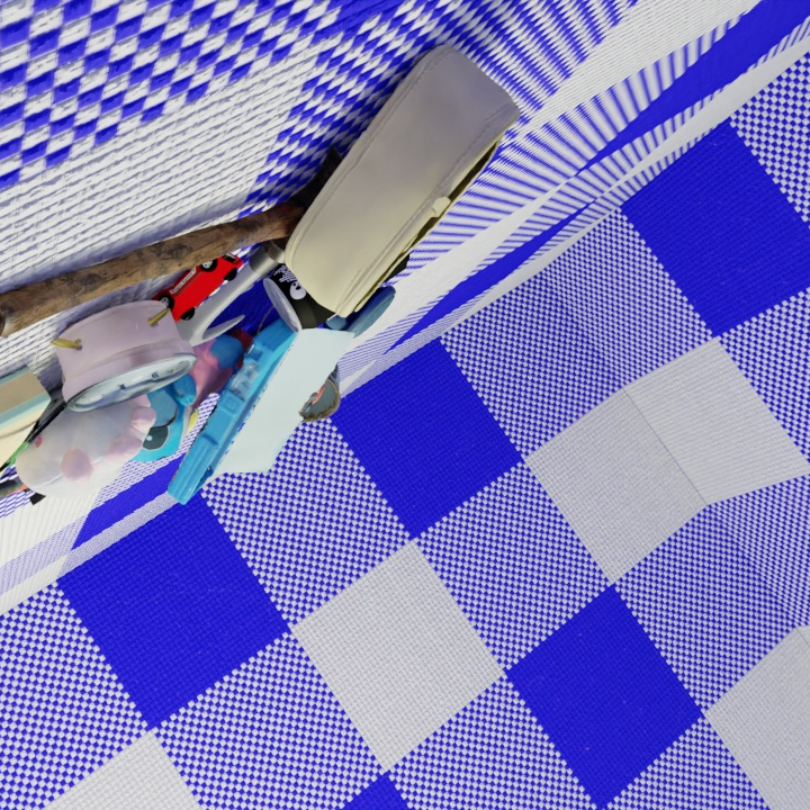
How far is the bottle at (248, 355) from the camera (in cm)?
129.2
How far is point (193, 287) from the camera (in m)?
0.908
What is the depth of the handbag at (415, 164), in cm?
86.3
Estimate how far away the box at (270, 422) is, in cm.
121.6
